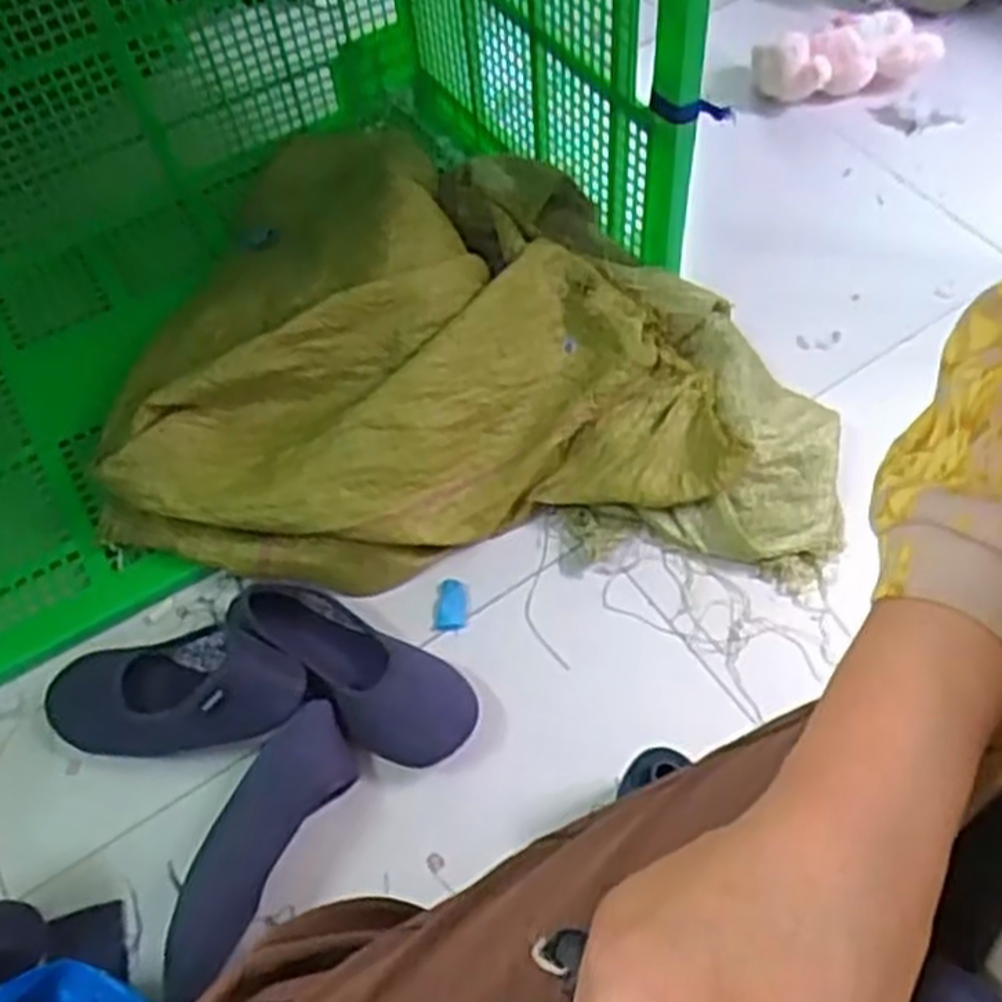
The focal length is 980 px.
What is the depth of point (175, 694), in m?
0.82
